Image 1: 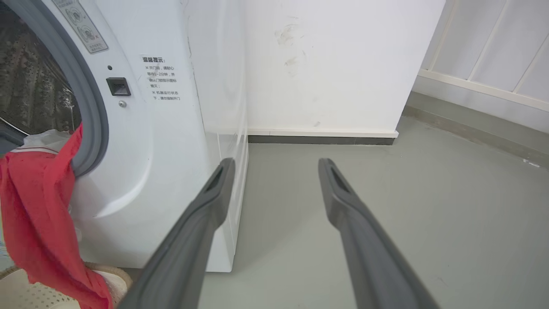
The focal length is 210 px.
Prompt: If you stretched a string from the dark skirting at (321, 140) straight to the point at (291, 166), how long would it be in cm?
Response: 21.7

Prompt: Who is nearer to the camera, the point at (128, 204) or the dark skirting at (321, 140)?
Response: point at (128, 204)

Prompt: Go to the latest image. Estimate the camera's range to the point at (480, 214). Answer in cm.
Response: 68.4

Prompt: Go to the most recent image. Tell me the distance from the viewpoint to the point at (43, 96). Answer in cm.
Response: 50.5

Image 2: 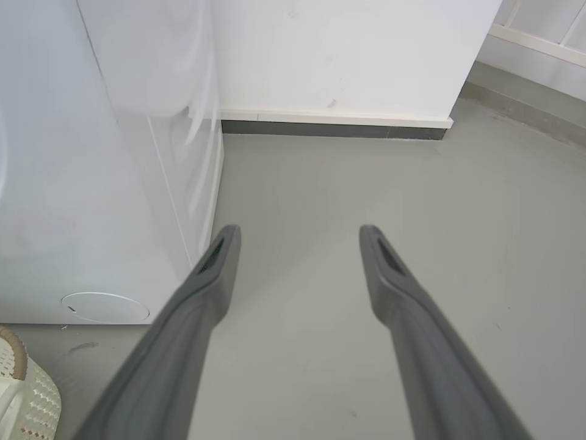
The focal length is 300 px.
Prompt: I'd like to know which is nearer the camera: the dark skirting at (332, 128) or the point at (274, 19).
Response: point at (274, 19)

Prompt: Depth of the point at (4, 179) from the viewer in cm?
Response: 24.3

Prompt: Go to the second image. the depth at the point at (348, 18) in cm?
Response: 68.2

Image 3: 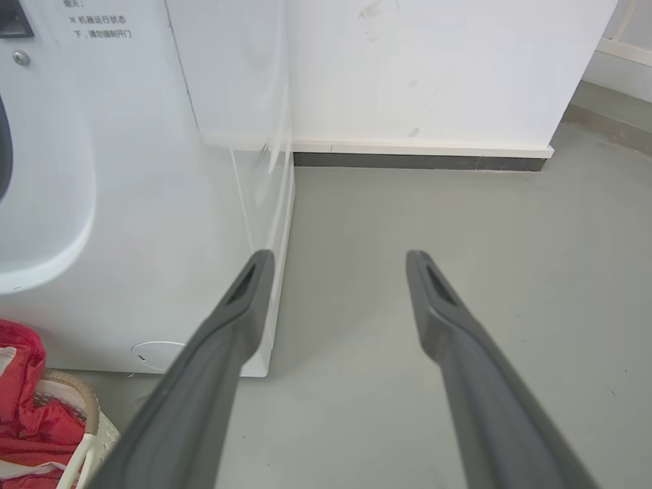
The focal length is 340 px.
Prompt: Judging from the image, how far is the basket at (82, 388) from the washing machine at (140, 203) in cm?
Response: 24.8

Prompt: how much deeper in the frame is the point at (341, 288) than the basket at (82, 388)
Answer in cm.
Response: 28.3

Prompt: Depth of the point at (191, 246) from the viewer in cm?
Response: 28.7

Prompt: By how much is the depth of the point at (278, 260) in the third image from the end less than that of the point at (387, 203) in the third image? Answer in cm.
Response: 25.1

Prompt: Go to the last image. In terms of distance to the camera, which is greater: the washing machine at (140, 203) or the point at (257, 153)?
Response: point at (257, 153)

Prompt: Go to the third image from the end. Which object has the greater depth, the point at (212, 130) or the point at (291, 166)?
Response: point at (291, 166)

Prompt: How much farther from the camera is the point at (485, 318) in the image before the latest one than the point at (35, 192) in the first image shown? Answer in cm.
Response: 23.6

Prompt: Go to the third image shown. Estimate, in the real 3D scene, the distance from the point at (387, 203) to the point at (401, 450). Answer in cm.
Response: 53.1

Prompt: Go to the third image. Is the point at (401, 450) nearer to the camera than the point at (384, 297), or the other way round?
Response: point at (401, 450)

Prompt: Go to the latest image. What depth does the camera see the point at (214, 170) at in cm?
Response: 24.4

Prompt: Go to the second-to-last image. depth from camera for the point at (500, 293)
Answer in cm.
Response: 59.2

